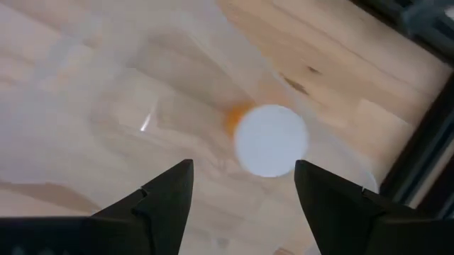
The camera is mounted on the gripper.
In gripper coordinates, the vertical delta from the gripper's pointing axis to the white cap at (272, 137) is 0.3 cm up.
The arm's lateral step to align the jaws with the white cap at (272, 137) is 1.7 cm to the right.
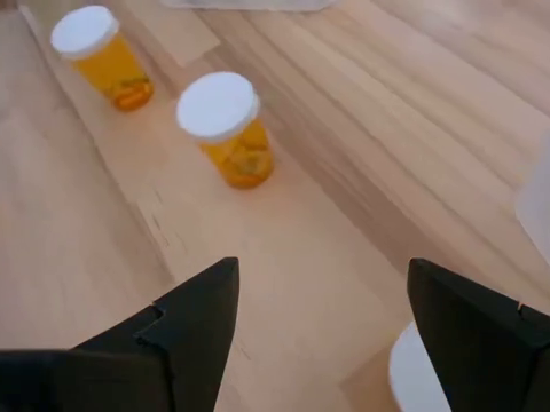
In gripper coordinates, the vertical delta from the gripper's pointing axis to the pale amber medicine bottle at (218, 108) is 3.7 cm up.
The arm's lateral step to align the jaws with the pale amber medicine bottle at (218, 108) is 5.2 cm to the left.
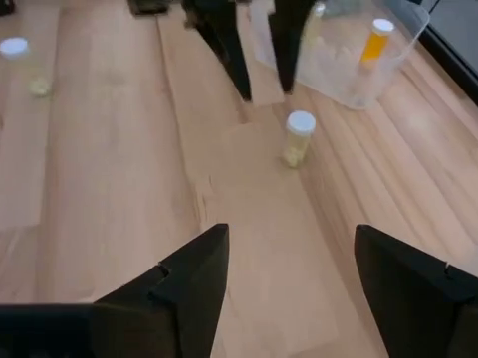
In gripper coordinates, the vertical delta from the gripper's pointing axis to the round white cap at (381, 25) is 9.8 cm up.
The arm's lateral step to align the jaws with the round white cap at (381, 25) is 13.2 cm to the right.
